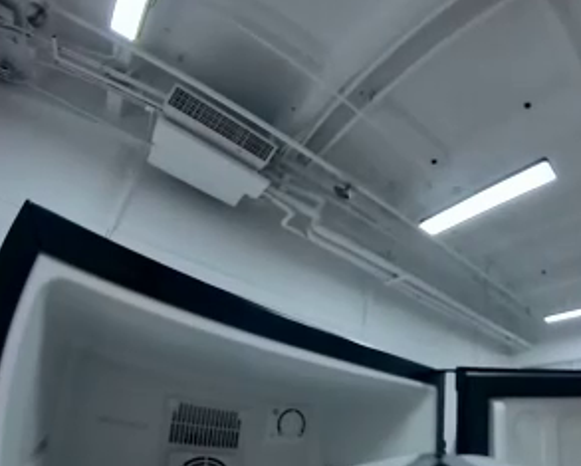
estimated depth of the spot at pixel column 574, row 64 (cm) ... 152
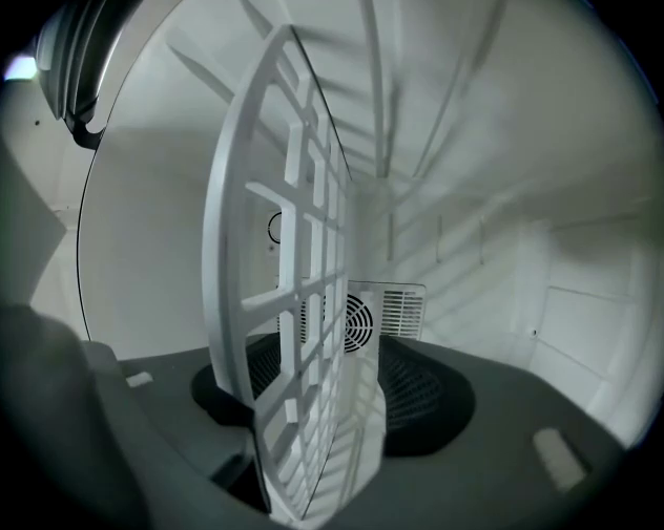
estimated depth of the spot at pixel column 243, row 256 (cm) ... 21
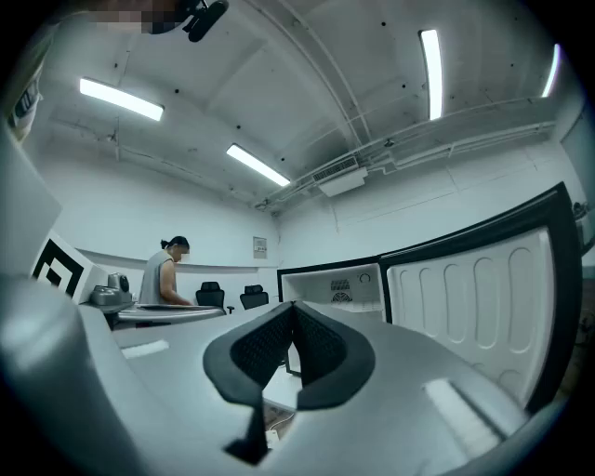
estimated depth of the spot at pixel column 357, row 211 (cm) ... 289
